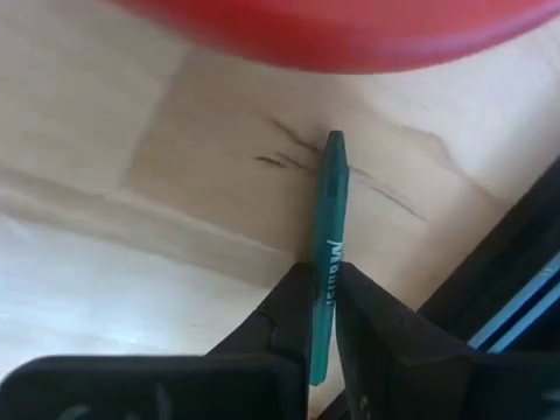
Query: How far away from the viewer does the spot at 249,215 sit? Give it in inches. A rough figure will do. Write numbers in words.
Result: Four inches.
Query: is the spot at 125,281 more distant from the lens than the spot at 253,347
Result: Yep.
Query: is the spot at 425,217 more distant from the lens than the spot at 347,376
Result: Yep.
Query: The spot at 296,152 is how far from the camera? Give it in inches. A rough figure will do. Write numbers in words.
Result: Three inches.
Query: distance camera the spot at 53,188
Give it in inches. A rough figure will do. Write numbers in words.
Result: Three inches.
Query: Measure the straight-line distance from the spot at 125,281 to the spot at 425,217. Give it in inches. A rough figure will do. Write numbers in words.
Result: Three inches.
